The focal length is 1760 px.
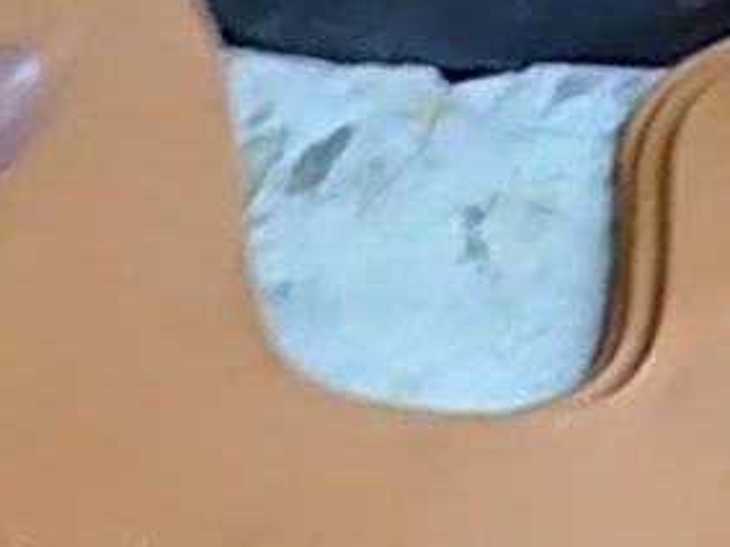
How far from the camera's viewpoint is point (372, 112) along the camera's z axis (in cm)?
35.7

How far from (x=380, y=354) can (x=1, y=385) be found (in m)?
0.075

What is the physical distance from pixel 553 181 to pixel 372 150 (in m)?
0.036

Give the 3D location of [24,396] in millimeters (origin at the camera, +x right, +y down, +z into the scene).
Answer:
(-56, 20, 289)

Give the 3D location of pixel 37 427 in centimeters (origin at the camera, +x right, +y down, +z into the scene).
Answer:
(-5.4, 2.5, 28.8)

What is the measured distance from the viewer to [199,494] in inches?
11.51

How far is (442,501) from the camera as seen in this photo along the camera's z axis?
0.983 ft

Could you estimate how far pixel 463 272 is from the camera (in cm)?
34.0

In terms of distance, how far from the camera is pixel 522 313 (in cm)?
33.7

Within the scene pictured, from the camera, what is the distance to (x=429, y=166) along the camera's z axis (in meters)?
0.352

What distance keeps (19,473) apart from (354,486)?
0.056m

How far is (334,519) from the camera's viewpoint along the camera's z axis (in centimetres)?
29.5

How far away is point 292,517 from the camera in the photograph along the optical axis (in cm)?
29.4

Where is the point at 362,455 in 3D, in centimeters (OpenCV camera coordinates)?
(0.0, 3.1, 29.8)

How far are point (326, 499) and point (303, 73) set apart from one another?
4.02 inches

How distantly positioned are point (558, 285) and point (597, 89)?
0.047 metres

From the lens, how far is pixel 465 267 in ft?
1.118

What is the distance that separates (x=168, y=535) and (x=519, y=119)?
0.391 feet
